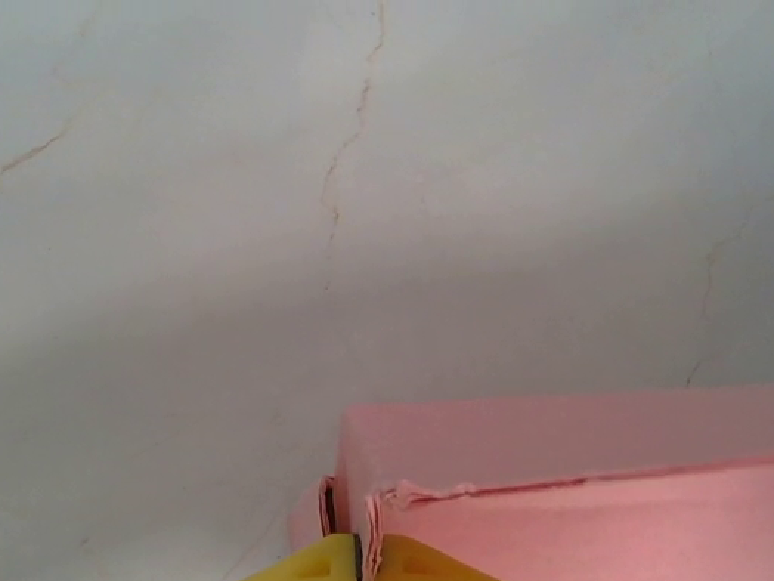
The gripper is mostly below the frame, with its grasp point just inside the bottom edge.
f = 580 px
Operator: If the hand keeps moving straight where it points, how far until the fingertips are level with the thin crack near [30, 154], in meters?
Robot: 0.154
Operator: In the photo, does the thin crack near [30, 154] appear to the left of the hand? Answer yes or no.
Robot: yes
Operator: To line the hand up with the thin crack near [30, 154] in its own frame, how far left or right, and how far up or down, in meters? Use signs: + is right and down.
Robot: (-0.124, -0.046)
